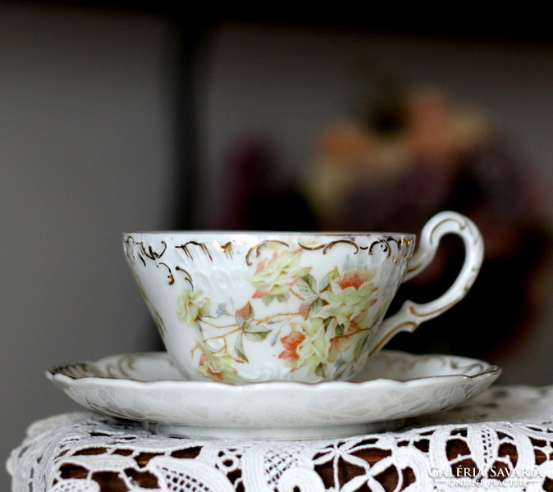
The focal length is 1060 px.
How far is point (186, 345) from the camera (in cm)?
34.6
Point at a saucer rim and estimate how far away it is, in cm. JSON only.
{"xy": [258, 385], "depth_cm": 29.8}
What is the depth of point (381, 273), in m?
0.34
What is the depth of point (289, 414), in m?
0.31
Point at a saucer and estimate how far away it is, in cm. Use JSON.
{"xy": [272, 399], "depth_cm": 30.1}
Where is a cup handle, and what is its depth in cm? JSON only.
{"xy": [422, 261], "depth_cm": 37.4}
